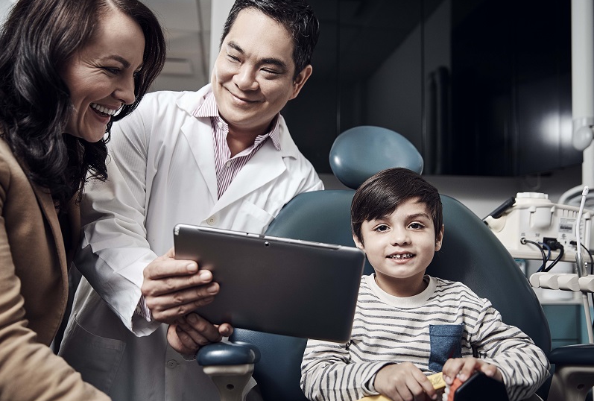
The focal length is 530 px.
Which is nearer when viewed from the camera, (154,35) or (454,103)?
(154,35)

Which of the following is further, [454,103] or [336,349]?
[454,103]

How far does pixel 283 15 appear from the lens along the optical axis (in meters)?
1.34

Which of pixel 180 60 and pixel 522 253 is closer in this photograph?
pixel 522 253

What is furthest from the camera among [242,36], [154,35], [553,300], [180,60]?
[180,60]

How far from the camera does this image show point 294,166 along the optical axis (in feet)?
4.95

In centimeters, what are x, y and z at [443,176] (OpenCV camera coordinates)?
(84, -14, 307)

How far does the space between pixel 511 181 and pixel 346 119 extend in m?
1.16

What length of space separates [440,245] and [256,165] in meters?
0.53

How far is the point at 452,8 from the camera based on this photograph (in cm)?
287

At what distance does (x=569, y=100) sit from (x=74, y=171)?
2692 mm

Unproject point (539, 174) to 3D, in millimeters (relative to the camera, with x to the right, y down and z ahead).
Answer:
(1422, -155, 3160)

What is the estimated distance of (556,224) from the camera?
1.93 m

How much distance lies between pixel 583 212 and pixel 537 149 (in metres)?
1.03

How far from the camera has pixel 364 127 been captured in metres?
1.39

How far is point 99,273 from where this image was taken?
43.1 inches

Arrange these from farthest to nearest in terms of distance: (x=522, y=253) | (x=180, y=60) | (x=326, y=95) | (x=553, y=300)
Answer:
(x=180, y=60) → (x=326, y=95) → (x=553, y=300) → (x=522, y=253)

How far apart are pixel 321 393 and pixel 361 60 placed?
2.13 meters

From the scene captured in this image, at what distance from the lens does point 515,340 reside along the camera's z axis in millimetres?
1083

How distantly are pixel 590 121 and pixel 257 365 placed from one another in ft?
6.21

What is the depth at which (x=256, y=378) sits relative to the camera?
1144mm

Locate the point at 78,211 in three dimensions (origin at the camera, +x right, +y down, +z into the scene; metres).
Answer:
(-0.45, 0.02, 1.09)

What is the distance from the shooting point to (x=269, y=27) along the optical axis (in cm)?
131
